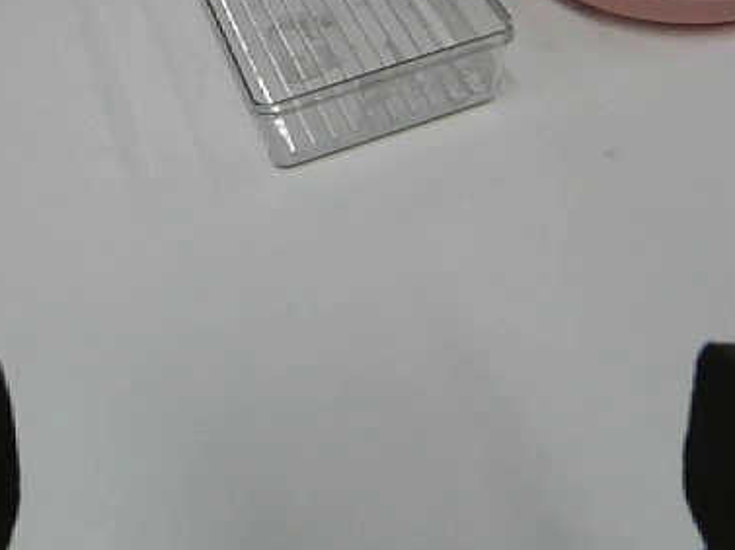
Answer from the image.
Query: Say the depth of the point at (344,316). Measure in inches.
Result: 16.5
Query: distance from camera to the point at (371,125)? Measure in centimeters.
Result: 46.9
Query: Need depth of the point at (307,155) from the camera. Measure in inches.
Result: 18.4
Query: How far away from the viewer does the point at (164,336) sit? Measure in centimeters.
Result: 41.8
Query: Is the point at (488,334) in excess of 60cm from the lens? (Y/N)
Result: N.
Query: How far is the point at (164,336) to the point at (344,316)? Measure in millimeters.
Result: 78
